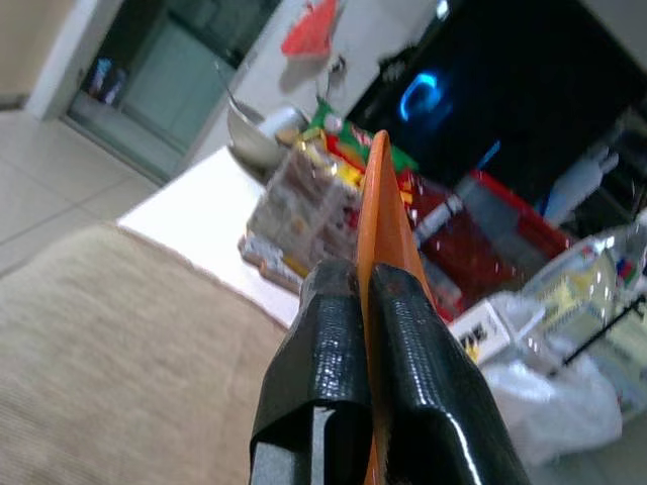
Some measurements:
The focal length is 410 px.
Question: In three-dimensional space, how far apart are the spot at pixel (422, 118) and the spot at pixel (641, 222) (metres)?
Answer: 0.292 metres

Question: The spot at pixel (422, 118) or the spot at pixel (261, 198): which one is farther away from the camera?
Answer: the spot at pixel (422, 118)

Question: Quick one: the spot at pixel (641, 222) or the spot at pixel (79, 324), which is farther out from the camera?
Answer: the spot at pixel (641, 222)

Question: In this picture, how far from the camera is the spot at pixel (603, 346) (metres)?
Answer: 0.398 metres

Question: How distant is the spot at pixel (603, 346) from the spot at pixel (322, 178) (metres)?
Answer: 0.329 metres

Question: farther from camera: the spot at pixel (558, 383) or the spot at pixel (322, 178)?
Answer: the spot at pixel (322, 178)

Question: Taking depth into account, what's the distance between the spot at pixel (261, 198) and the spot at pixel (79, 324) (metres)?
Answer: 0.260 metres

